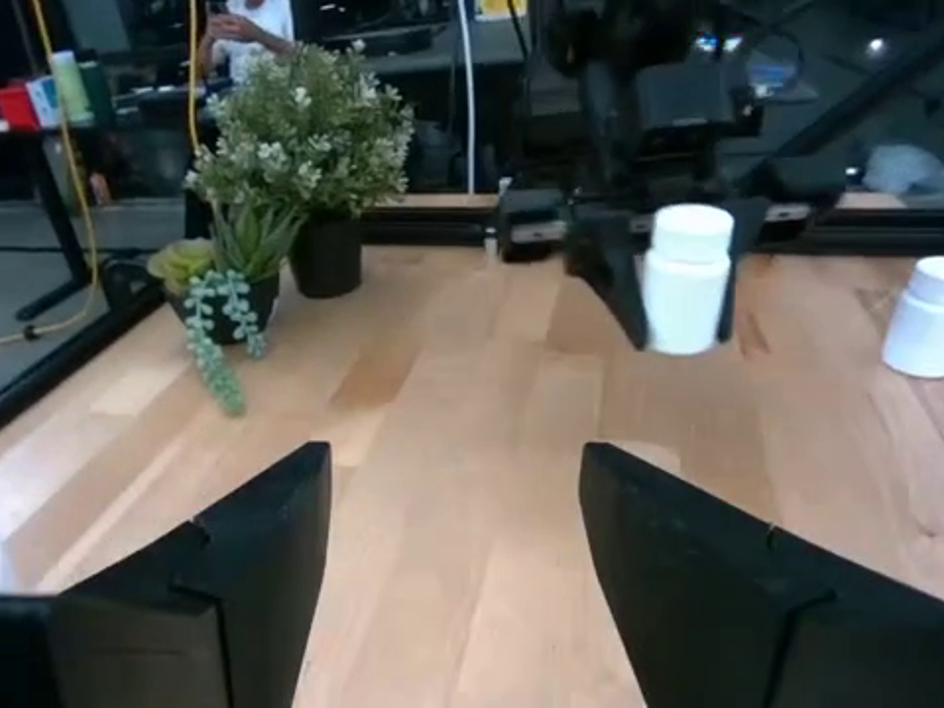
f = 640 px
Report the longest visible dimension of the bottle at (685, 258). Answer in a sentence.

The longest visible dimension of the bottle at (685, 258) is 3.1 inches.

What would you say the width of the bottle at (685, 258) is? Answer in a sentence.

The physical width of the bottle at (685, 258) comes out to 1.6 inches.

